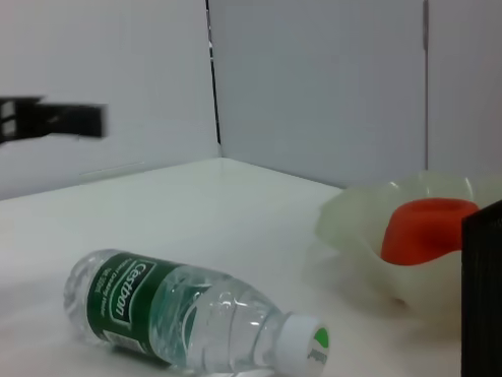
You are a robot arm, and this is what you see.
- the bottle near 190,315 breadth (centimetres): 6
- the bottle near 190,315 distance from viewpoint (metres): 0.35
